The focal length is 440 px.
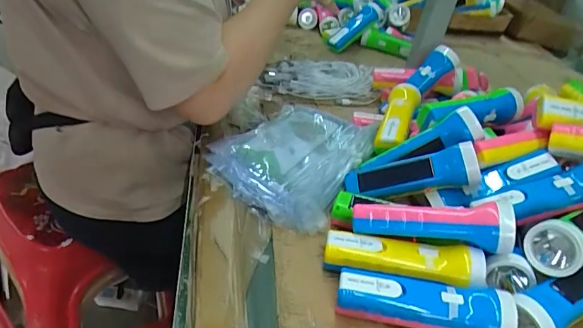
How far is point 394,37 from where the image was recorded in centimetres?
123.5

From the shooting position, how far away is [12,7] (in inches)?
21.40

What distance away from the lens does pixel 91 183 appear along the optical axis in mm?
678

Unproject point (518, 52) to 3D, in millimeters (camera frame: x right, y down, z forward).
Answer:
(750, -370, 1445)

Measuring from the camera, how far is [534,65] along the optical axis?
149.0 centimetres

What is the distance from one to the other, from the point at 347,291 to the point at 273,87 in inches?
20.72

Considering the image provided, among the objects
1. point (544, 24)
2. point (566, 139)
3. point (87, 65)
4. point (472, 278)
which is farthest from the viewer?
point (544, 24)

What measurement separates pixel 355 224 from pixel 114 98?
379 mm

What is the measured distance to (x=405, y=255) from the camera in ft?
1.481

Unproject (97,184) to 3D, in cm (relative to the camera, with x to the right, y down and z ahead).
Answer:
(-29.9, 3.2, 67.4)

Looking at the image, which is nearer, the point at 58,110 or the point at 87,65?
the point at 87,65

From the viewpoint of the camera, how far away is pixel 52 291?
0.802 meters

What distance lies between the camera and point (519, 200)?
0.500m

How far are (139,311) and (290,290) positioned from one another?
1.014 meters

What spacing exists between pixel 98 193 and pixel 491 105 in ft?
1.988

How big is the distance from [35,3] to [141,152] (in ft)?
0.734

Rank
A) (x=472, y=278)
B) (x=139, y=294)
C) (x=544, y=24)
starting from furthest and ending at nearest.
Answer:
(x=544, y=24), (x=139, y=294), (x=472, y=278)

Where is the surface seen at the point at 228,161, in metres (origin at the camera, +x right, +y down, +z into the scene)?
(-0.085, -0.003, 0.583)

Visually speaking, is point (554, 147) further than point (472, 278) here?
Yes

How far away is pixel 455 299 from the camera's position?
1.345 ft

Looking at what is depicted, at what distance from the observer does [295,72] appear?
879mm

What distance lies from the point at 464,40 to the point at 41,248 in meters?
1.336

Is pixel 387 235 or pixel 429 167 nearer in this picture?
pixel 387 235
